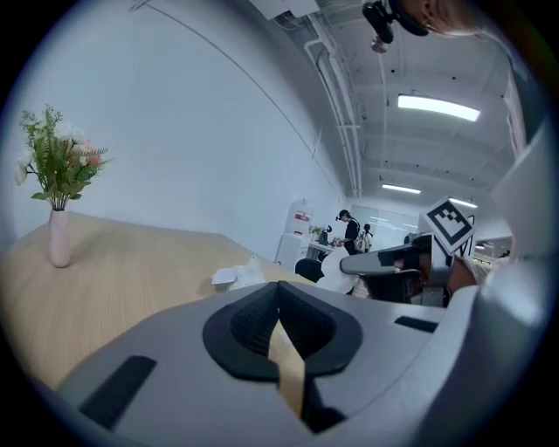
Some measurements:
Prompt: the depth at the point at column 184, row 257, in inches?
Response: 16.3

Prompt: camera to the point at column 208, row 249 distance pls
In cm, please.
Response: 58.2

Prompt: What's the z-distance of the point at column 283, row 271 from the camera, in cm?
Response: 59.2

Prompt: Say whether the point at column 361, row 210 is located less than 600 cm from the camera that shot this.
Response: Yep

